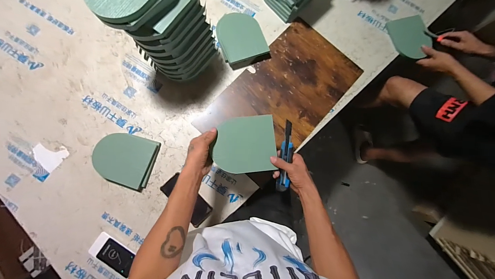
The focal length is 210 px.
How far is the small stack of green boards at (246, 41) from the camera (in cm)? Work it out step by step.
Edges: (228, 13), (247, 66)
True span parallel to the image plane ≈ 19.9 cm
Span in pixels = √((247 - 228)² + (66 - 13)²) = 56 px
Depth = focal length × true span / span in pixels = 210 × 19.9 / 56 = 74.6 cm
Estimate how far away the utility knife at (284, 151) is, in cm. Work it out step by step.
Edges: (289, 120), (282, 191)
True span parallel to the image plane ≈ 18.6 cm
Span in pixels = √((289 - 282)² + (191 - 120)²) = 71 px
Depth = focal length × true span / span in pixels = 210 × 18.6 / 71 = 55.0 cm
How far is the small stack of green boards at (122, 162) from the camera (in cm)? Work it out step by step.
Edges: (94, 147), (152, 168)
True span parallel to the image plane ≈ 19.7 cm
Span in pixels = √((152 - 94)² + (168 - 147)²) = 62 px
Depth = focal length × true span / span in pixels = 210 × 19.7 / 62 = 66.7 cm
